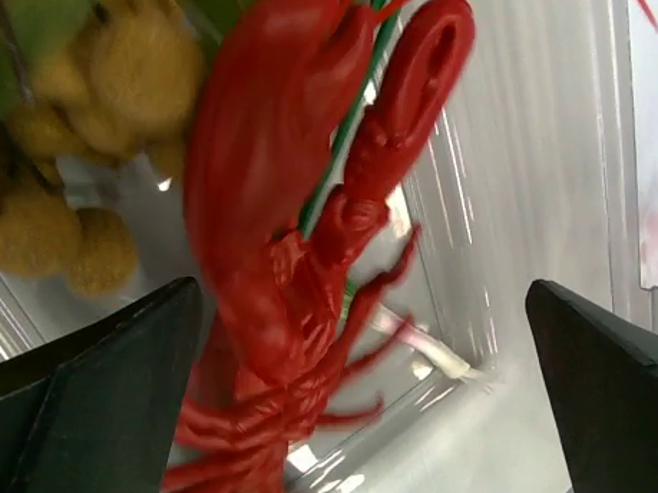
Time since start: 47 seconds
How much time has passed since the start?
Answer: 47 seconds
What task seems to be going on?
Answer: Possibly picking an item from, or placing it in, a clear bin.
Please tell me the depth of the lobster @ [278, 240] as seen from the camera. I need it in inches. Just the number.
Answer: 6.3
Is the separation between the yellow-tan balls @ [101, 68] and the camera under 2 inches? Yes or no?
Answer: no
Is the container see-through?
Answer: Yes, it looks clear.
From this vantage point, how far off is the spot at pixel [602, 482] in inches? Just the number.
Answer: 3.9
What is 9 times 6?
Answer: 54
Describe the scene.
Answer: A shiny red toy lobster lies in a clear plastic container, with a cluster of round yellow-tan objects at the upper left. Thin green and whitish items are partly visible beneath and beside it. Two dark gripper fingers reach in from the left and right edges.
